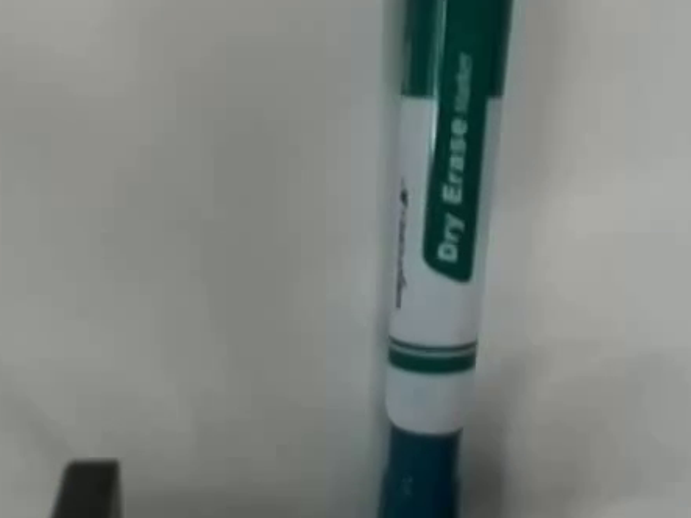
From where the picture was taken, the marker at (x=451, y=198) is about 20.0 cm away.
The scene depth at the surface at (x=28, y=367) is 21.5 cm.
The segment joining the marker at (x=451, y=198) and the surface at (x=429, y=33) has a length of 2.7 cm.
A straight line from the surface at (x=141, y=392) to the surface at (x=28, y=367) would be 2.2 cm long.
From the camera's viewpoint, the farther of the surface at (x=429, y=33) and the surface at (x=144, y=504) is the surface at (x=144, y=504).
The depth of the surface at (x=169, y=397) is 22.0 cm.
Along the camera's viewing axis, the surface at (x=141, y=392) is 21.9 cm out.
In this image, the depth of the surface at (x=273, y=63) is roughly 21.1 cm.
